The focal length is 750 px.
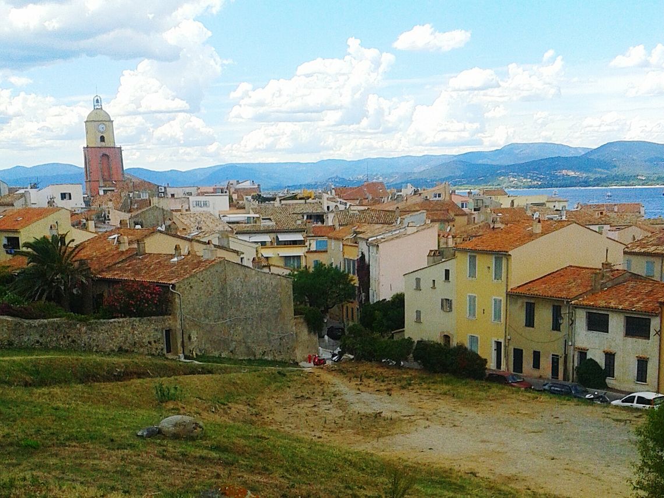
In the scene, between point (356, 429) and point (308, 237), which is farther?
point (308, 237)

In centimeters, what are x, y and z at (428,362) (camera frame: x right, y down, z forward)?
(559, 657, 4318)

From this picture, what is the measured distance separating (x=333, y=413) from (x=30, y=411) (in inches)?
572

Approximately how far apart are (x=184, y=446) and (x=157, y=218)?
191 ft

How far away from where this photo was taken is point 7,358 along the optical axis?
91.5 feet

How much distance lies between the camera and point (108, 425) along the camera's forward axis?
70.8 ft

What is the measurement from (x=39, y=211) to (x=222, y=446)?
39869 mm

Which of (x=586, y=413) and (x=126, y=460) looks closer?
(x=126, y=460)

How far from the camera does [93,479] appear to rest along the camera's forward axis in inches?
635

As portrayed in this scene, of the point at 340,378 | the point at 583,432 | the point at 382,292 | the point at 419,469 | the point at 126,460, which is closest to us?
the point at 126,460

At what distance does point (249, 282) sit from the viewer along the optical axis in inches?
1664

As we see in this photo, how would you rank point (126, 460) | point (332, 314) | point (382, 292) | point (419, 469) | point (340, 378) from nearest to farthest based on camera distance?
point (126, 460) → point (419, 469) → point (340, 378) → point (382, 292) → point (332, 314)

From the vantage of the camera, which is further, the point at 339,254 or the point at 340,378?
the point at 339,254

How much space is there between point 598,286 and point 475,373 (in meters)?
8.19

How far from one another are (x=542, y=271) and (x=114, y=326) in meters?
25.3

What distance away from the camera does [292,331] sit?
4534 centimetres

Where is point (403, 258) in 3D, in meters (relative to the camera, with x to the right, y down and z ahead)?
(5.66, 0.74, 59.44)

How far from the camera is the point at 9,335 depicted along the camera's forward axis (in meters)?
32.7

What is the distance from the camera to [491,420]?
3236 cm

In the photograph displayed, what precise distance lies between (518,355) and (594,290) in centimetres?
610

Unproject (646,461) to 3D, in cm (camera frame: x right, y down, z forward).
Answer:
(691, 468, 1658)

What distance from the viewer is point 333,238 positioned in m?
72.3

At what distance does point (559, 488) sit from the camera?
2319 centimetres
